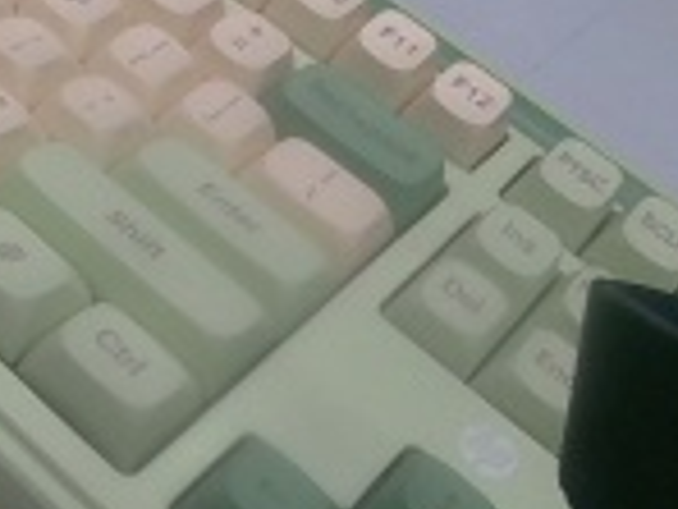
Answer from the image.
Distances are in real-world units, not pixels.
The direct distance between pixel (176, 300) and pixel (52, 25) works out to 7 cm.
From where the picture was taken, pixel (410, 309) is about 17 cm away.
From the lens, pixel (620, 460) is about 10 cm away.
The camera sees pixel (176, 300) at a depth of 15 cm.
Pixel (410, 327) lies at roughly 17 cm from the camera.
